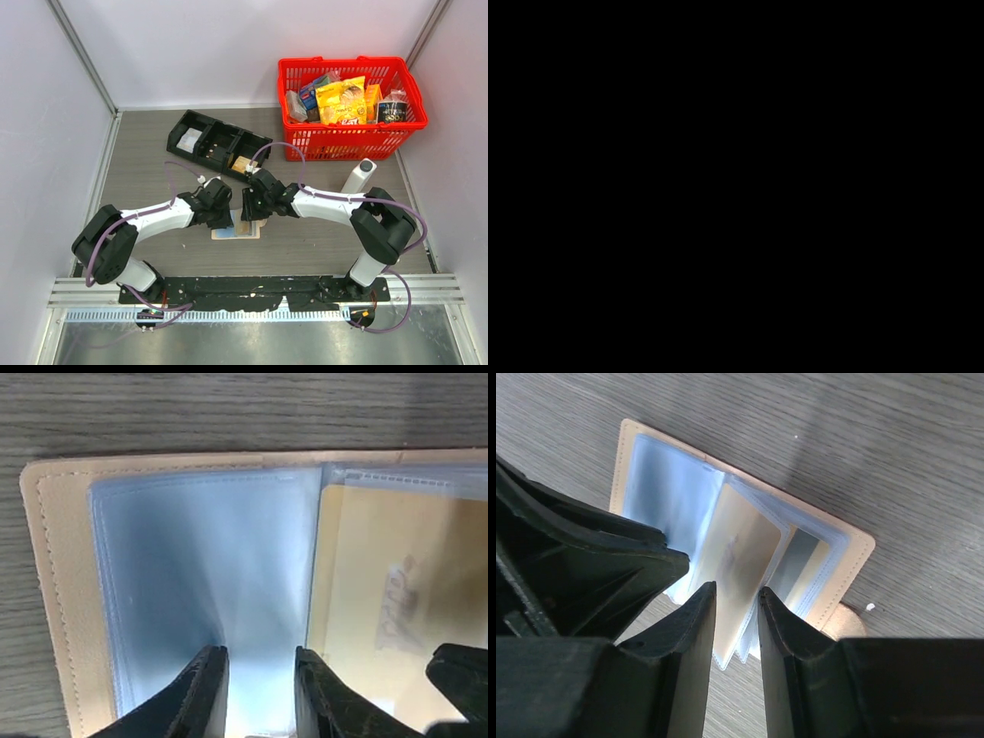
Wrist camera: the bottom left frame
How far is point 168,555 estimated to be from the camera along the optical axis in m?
0.13

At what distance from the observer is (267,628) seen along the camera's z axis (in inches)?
5.96

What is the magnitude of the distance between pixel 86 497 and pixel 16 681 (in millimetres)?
60

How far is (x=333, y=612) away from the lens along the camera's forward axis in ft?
0.51

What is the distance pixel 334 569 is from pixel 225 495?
43mm

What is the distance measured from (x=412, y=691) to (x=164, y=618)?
0.332 ft

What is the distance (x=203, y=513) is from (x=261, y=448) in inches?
0.92

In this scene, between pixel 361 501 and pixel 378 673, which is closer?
pixel 361 501

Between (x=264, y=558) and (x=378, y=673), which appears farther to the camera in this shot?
(x=378, y=673)

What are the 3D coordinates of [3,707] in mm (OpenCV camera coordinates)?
(-71, 45, 140)

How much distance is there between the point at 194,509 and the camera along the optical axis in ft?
0.43

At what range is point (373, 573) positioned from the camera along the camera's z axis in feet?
0.50

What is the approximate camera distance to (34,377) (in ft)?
0.36

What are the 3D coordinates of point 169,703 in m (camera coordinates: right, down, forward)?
(-0.015, 0.030, 0.094)

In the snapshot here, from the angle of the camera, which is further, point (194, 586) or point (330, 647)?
point (330, 647)

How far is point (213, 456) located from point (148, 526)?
0.98 inches

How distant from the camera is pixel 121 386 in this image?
11.6 cm

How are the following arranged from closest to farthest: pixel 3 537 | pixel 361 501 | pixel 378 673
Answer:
pixel 3 537 < pixel 361 501 < pixel 378 673

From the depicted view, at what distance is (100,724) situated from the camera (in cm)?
14.9

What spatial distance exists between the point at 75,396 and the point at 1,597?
55 millimetres

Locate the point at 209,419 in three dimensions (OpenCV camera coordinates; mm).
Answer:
(-9, -34, 125)

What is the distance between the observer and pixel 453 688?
0.397 ft

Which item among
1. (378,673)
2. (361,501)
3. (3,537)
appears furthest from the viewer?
(378,673)
